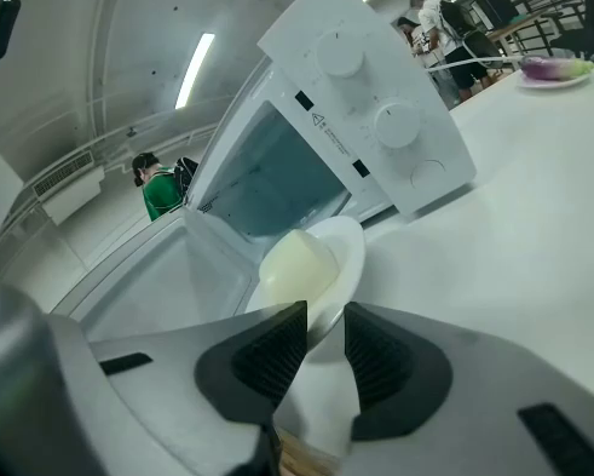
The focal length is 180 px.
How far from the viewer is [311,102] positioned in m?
0.165

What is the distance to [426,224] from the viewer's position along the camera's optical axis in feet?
0.563

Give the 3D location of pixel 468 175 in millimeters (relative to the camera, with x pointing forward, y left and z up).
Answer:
(124, -167, 58)

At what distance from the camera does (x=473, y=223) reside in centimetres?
12.2

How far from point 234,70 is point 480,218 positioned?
16.211ft

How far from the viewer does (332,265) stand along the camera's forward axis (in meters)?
0.134

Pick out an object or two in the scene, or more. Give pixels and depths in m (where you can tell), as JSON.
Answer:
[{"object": "counter", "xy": [578, 228]}, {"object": "open microwave", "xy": [355, 93], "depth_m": 0.120}]

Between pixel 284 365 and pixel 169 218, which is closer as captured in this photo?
pixel 284 365

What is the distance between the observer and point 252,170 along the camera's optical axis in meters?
0.511

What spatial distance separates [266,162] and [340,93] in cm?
42.5

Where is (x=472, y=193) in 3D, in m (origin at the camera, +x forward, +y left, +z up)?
(0.138, -0.187, 0.044)

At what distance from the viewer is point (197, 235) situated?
354mm

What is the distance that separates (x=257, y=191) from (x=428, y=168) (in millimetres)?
460

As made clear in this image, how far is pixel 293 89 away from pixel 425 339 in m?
0.235

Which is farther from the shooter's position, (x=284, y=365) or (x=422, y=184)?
(x=422, y=184)

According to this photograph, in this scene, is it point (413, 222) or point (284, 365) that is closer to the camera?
point (284, 365)

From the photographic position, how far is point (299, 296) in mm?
138

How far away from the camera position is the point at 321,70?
0.384ft
